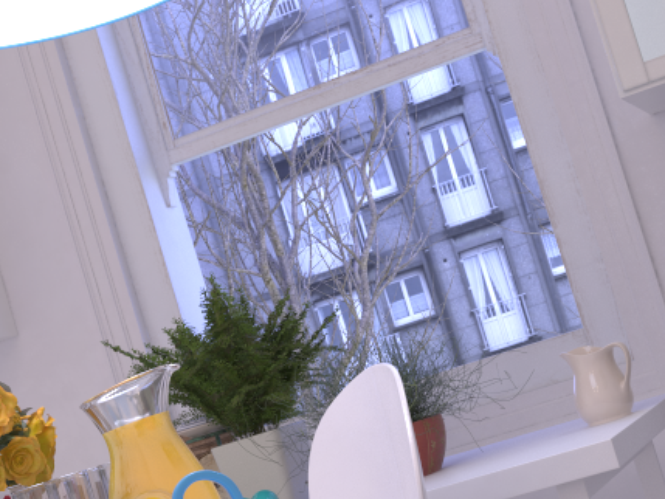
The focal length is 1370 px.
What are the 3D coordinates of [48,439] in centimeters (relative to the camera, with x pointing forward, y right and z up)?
(163, -32, -22)

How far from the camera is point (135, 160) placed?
3726 millimetres

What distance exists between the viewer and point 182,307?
12.1 ft

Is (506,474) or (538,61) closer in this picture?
(506,474)

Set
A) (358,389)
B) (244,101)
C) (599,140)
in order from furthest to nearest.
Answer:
(244,101)
(599,140)
(358,389)

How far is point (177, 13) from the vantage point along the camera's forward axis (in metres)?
3.80

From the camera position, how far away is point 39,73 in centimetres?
378

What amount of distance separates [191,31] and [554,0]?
3.44 feet

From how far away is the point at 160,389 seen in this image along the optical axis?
4.82 feet

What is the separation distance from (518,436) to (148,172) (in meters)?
1.33

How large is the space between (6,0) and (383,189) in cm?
505

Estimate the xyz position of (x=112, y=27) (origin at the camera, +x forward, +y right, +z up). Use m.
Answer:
(3.85, -0.59, 0.60)

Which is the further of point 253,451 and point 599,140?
point 599,140

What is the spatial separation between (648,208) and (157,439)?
196 cm

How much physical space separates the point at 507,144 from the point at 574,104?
3.52 metres

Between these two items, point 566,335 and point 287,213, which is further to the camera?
point 287,213

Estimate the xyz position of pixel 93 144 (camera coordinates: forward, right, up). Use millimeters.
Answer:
(3768, -628, 277)

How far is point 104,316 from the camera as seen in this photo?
3711mm

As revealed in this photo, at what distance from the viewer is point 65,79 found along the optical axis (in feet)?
12.3

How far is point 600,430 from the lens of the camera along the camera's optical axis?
243 centimetres

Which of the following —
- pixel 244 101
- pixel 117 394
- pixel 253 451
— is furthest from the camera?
pixel 244 101

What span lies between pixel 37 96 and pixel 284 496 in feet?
4.73

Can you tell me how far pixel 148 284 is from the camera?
3.71m
